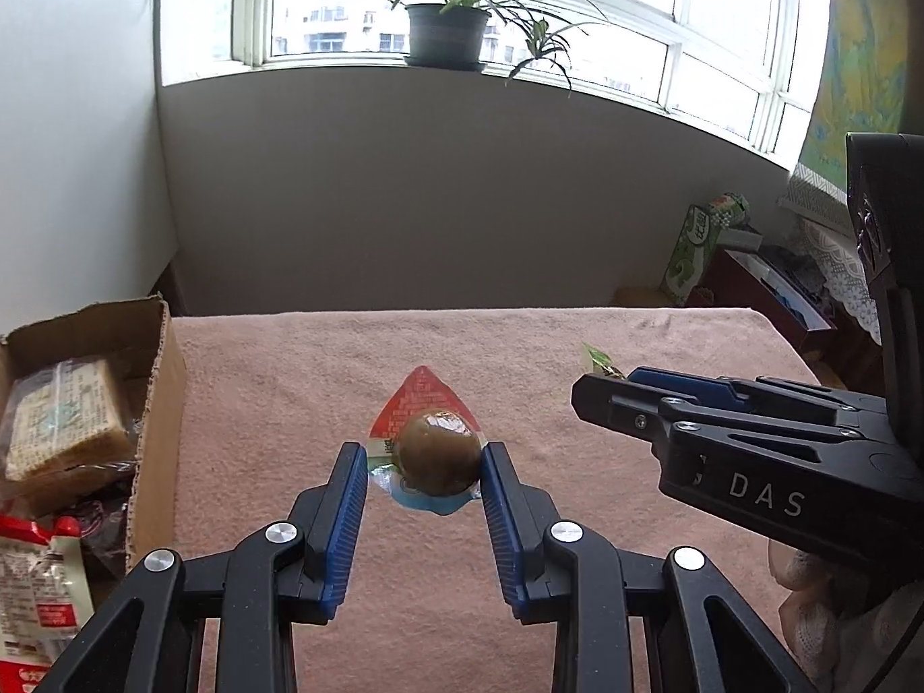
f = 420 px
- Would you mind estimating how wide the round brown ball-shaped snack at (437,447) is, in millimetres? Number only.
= 25
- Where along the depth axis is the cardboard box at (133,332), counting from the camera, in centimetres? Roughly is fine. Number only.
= 24
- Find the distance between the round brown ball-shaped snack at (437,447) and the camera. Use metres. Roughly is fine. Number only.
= 0.11
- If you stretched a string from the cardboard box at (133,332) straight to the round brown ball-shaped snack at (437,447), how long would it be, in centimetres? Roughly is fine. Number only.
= 25
